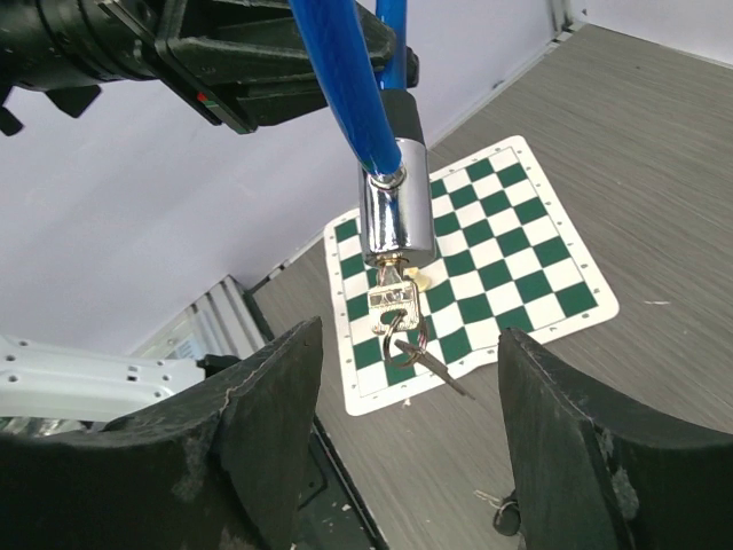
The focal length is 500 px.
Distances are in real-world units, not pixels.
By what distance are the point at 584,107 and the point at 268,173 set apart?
480mm

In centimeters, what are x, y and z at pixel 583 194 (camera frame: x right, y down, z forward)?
(27.8, -10.4, 60.9)

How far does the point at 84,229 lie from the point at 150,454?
0.741 m

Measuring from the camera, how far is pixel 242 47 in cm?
18.4

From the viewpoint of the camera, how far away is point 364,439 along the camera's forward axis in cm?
56.9

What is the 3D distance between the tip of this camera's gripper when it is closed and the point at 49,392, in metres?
0.394

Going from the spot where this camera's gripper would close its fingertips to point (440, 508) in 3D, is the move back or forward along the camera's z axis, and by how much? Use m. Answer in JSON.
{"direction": "forward", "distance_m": 0.339}

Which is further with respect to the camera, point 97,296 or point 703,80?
point 97,296

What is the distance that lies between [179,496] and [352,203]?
32.66 inches

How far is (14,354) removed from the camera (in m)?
0.424

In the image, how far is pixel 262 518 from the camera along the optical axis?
3.73 inches

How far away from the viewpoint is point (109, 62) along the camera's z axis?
0.237 m

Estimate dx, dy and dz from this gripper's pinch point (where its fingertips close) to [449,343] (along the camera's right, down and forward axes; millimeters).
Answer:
(88, 64, 434)

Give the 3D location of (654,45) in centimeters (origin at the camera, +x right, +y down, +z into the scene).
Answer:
(42.8, -34.2, 69.2)

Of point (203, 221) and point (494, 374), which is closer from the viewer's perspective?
point (494, 374)

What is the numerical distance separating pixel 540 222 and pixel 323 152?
0.363 meters

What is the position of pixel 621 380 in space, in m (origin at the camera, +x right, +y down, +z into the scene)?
(0.255, 0.106, 0.470)

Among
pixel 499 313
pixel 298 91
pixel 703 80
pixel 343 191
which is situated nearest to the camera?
pixel 298 91

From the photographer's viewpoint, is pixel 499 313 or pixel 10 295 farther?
pixel 10 295

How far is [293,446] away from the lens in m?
0.117

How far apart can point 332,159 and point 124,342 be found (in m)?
0.443

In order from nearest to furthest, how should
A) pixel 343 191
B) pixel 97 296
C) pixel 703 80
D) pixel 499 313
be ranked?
pixel 499 313 < pixel 703 80 < pixel 97 296 < pixel 343 191

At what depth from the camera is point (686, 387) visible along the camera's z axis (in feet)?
1.439

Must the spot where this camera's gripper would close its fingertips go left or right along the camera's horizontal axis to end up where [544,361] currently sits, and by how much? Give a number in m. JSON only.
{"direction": "right", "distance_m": 0.027}

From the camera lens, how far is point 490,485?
476 millimetres

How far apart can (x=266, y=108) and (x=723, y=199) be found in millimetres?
535

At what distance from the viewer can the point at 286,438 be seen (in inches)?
4.36
